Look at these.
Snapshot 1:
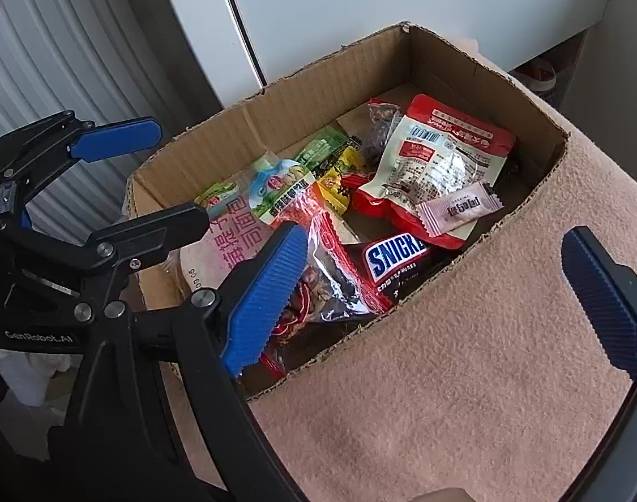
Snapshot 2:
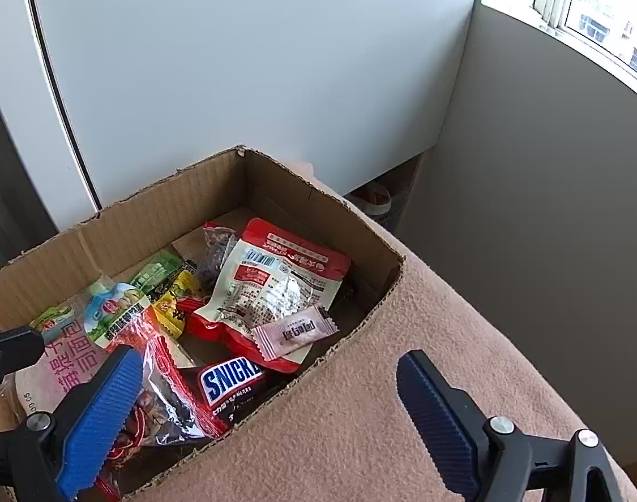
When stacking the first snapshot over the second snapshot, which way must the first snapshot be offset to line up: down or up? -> down
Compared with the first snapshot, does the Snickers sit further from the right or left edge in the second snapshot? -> right
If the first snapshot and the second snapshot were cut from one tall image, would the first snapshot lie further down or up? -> down
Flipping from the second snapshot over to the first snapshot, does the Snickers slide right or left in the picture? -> right
